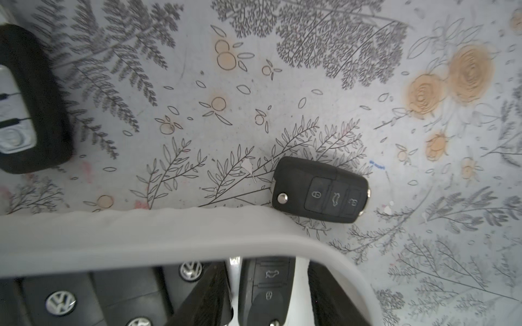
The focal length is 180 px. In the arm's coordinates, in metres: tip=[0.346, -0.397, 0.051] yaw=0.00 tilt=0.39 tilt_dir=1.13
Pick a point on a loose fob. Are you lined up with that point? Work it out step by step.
Loose fob: pixel (320, 190)
Where the gripper would land: (255, 235)
Gap right in the picture ≈ 0.038 m
Gap up in the picture ≈ 0.033 m
Picture right, in the arm's axes = (cos(yaw), sin(yaw)) = (cos(0.00), sin(0.00)) = (1.000, 0.000)
Picture up, in the arm's axes = (-sin(yaw), cos(yaw)) = (0.000, 1.000)
Move = gap right * picture right + gap up * picture up = 0.038 * (1.000, 0.000) + 0.033 * (0.000, 1.000) = (0.038, 0.033) m
Target = tip + move = (0.346, -0.397) + (0.038, 0.033) = (0.384, -0.364) m
Distance to move = sqrt(0.038^2 + 0.033^2) = 0.050 m
Lined up (within 0.02 m)? 0.050 >= 0.02, so no
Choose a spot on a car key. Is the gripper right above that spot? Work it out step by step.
Car key: pixel (267, 294)
Where the gripper would land: (255, 235)
Gap right in the picture ≈ 0.005 m
Gap up in the picture ≈ -0.029 m
Picture right, in the arm's axes = (cos(yaw), sin(yaw)) = (cos(0.00), sin(0.00)) = (1.000, 0.000)
Picture up, in the arm's axes = (-sin(yaw), cos(yaw)) = (0.000, 1.000)
Move = gap right * picture right + gap up * picture up = 0.005 * (1.000, 0.000) + (-0.029) * (0.000, 1.000) = (0.005, -0.029) m
Target = tip + move = (0.346, -0.397) + (0.005, -0.029) = (0.351, -0.426) m
Distance to move = sqrt(0.005^2 + (-0.029)^2) = 0.029 m
Lined up (within 0.02 m)? 0.029 >= 0.02, so no
